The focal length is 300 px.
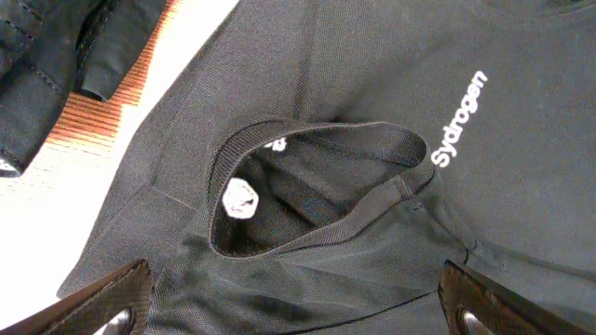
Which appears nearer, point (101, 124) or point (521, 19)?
point (101, 124)

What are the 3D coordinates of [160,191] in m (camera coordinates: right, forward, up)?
(-0.070, 0.152, -0.012)

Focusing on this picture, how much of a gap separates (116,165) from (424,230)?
0.17 metres

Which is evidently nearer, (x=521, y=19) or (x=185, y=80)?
(x=185, y=80)

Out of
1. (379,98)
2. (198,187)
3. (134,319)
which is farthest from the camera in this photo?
(379,98)

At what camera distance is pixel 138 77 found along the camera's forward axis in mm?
162

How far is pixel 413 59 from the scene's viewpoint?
18.3cm

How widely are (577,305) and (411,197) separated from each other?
0.516 ft

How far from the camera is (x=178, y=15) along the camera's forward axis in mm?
163

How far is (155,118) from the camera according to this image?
0.15 meters

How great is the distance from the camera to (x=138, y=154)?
0.15m

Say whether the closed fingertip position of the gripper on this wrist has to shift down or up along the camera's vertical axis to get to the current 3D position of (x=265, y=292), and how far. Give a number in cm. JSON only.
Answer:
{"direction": "down", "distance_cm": 3.5}

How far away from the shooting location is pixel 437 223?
17.7 centimetres

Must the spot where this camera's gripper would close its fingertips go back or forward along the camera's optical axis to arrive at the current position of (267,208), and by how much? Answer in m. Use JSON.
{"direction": "forward", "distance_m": 0.058}

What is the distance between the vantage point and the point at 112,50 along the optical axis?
5.59 inches

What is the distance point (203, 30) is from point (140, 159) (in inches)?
3.08

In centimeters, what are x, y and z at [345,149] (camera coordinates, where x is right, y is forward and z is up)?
(2.6, 16.9, 1.0)

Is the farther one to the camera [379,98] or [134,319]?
[379,98]

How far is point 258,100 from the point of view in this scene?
15.8cm

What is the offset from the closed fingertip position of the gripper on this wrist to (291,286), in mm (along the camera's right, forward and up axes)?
(-3, 72, -32)

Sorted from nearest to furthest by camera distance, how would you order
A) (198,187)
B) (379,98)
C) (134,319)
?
(134,319), (198,187), (379,98)

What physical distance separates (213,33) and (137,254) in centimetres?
12.3

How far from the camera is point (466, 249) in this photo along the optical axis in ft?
0.61

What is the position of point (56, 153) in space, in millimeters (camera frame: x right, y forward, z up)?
(-129, 159, 8)

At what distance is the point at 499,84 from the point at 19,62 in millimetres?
248

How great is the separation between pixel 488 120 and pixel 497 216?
62 millimetres

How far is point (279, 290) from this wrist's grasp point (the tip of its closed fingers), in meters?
0.08
